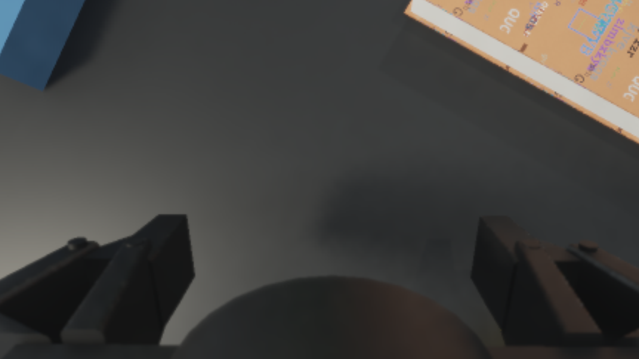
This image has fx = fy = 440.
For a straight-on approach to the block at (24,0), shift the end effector 4.7 inches left and 3.0 inches up.
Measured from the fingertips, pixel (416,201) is 2.1 inches away.
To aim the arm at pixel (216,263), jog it 2.0 inches left and 1.0 inches down.
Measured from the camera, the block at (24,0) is 6.6 inches away.
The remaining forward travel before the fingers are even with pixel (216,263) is 1.4 inches.
